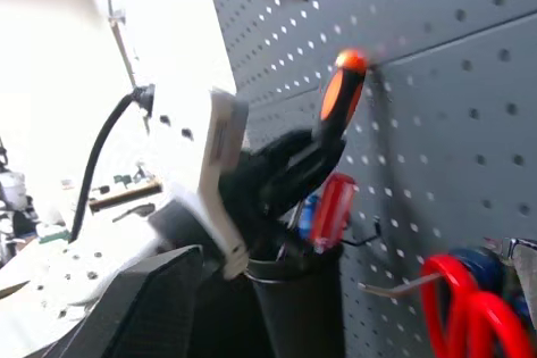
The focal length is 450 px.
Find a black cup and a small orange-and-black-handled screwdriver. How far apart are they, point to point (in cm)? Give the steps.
Black cup: at (290, 285), depth ≈ 32.1 cm
Small orange-and-black-handled screwdriver: at (342, 94), depth ≈ 29.6 cm
Gap in the image plane ≈ 13.5 cm
Depth gap = 32.1 − 29.6 = 2.5 cm
Total distance = √(gap in the image plane² + depth gap²) = √(13.5² + 2.5²) = 13.7 cm
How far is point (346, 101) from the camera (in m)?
0.298
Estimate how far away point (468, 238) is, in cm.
26.8
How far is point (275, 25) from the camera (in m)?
0.427
